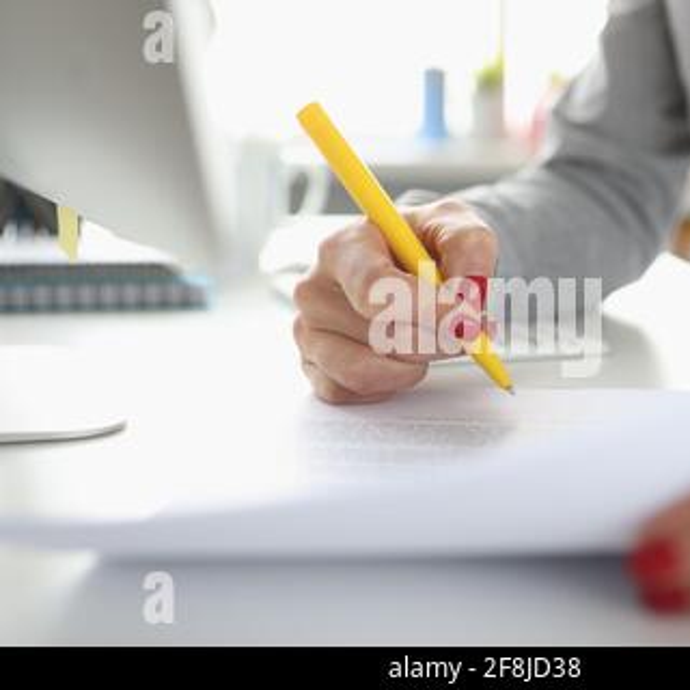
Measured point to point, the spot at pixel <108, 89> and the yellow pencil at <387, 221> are 111 mm apart.
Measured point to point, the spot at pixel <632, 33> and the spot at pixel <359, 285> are 382 mm apart.
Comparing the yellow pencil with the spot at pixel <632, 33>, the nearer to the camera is the yellow pencil.
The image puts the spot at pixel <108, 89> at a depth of 648 mm.
